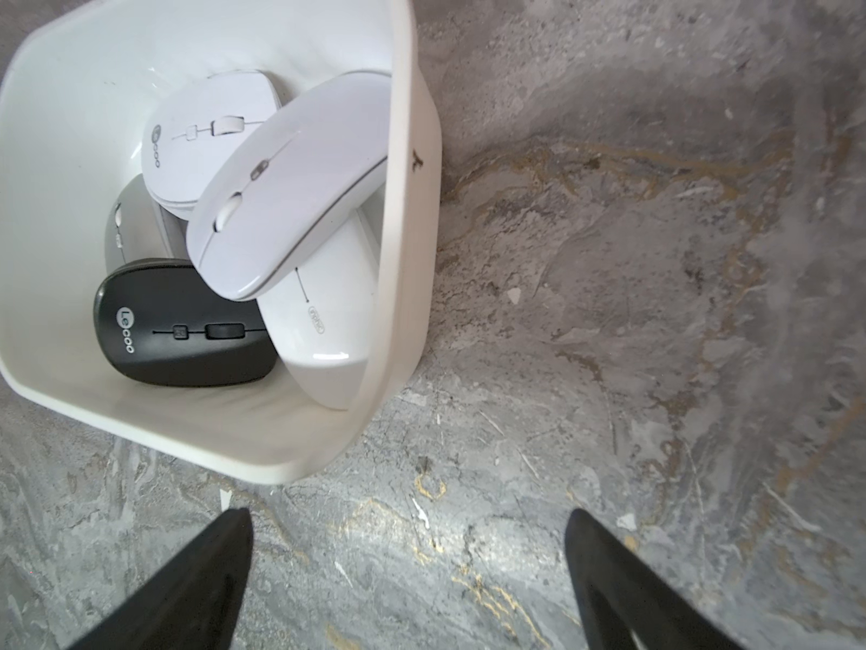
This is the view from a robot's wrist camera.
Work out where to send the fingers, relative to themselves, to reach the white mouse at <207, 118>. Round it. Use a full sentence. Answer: The fingertips will meet the white mouse at <207, 118> after a gripper-frame move of 10 centimetres to the left, 9 centimetres up and 13 centimetres forward.
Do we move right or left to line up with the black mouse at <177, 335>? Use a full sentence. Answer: In this image, the black mouse at <177, 335> sits on the gripper's left.
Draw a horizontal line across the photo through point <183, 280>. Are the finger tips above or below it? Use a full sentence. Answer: In the photo, the finger tips are below point <183, 280>.
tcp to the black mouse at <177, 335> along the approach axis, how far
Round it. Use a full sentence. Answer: Looking down the gripper's axis, the fingertips are behind the black mouse at <177, 335> by 9 centimetres.
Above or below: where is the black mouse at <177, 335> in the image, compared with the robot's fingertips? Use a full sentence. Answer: In the image, the black mouse at <177, 335> is above the robot's fingertips.
